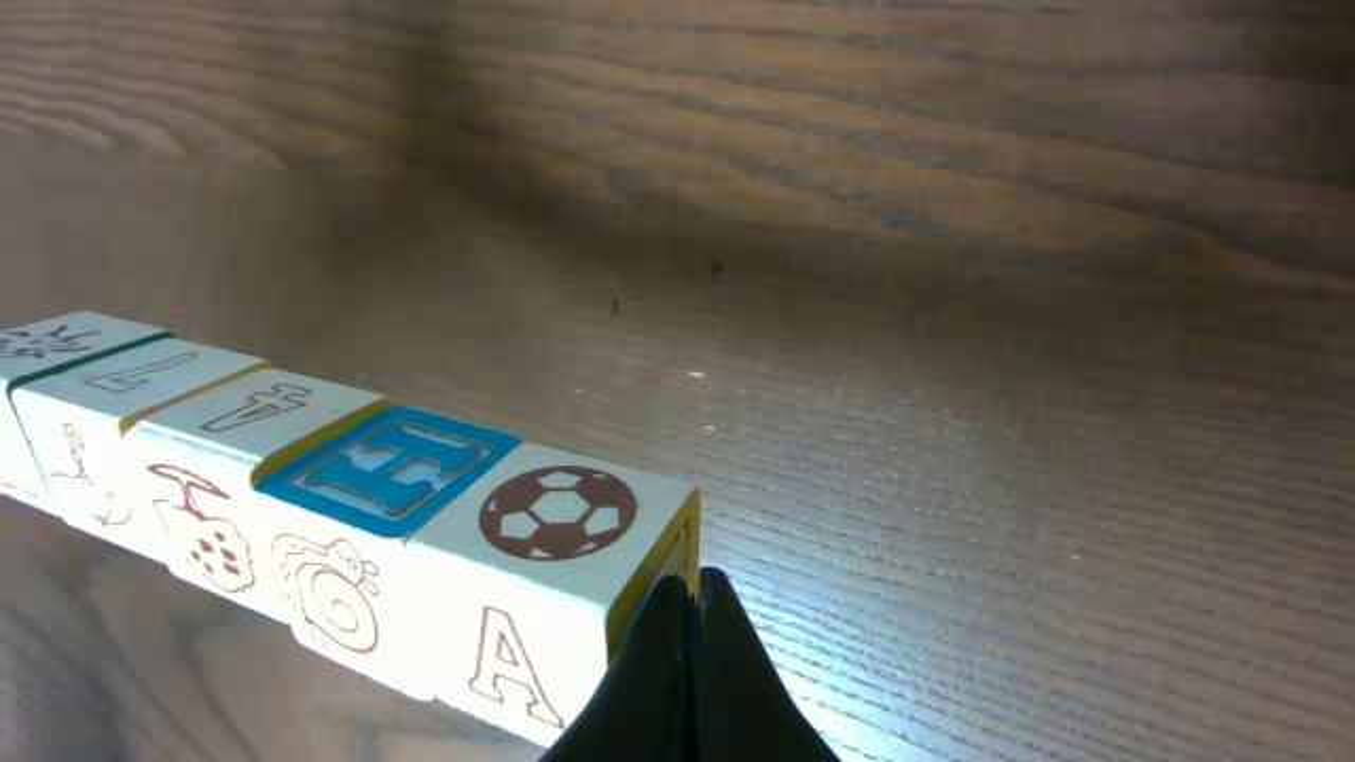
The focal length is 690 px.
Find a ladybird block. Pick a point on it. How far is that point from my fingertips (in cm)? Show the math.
Where the fingertips would meet: at (669, 630), depth ≈ 9.5 cm
Ladybird block: at (81, 405), depth ≈ 13.1 cm
Ahead = object depth − fingertip depth = 13.1 − 9.5 = 3.6 cm
Right of the fingertips ≈ -11.3 cm
Down from the fingertips ≈ -3.0 cm
Straight-line distance = √(ahead² + right² + down²) = √(3.6² + (-11.3)² + (-3.0)²) = 12.2 cm
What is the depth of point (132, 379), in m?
0.142
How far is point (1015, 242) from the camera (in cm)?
19.0
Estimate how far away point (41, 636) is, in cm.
34.6
